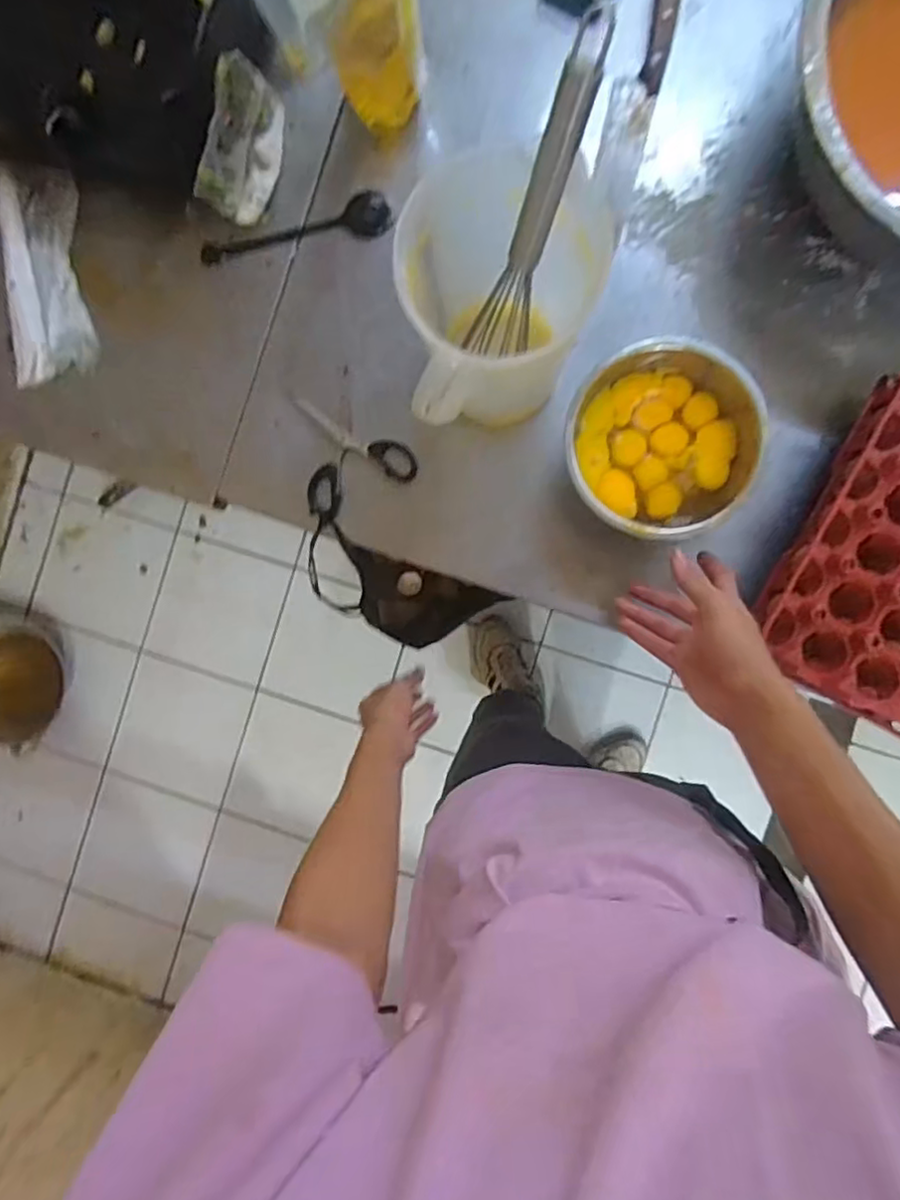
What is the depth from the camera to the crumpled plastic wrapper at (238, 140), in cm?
62.7
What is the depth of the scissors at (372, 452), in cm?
66.1
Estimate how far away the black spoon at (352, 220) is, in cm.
66.4
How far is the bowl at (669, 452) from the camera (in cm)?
60.2
